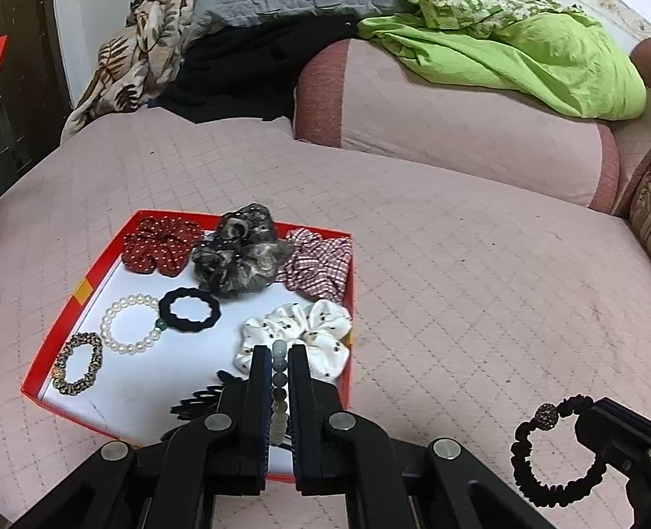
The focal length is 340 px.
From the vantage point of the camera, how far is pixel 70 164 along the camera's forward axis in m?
0.508

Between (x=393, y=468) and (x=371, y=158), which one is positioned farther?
(x=371, y=158)

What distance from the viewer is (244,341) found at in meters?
0.257

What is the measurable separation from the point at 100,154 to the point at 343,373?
61.4 cm

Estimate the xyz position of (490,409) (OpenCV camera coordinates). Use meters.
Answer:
(0.157, 0.131, 0.265)

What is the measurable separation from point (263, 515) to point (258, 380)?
166 mm

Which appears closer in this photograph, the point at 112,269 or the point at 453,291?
the point at 112,269

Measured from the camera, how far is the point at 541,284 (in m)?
0.398

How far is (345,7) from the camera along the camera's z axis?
590mm

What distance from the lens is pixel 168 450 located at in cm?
6.4

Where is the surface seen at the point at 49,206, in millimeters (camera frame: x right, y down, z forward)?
(-448, -99, 409)

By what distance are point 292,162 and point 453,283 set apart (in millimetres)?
335

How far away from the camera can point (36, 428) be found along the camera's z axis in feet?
0.596

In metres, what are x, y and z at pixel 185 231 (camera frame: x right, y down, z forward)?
(-0.147, -0.035, 0.330)

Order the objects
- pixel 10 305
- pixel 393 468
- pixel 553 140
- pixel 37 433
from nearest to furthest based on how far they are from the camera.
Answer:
pixel 393 468
pixel 37 433
pixel 10 305
pixel 553 140

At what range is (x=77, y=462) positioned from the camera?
6.90 inches

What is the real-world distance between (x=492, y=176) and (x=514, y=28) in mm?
327

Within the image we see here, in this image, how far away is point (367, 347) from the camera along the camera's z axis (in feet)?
0.997

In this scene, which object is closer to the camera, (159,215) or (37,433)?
(37,433)

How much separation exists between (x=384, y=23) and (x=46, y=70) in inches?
41.29

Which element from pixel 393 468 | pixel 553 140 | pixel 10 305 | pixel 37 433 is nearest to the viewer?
pixel 393 468

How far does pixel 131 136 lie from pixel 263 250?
1.663ft

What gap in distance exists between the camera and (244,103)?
655 mm
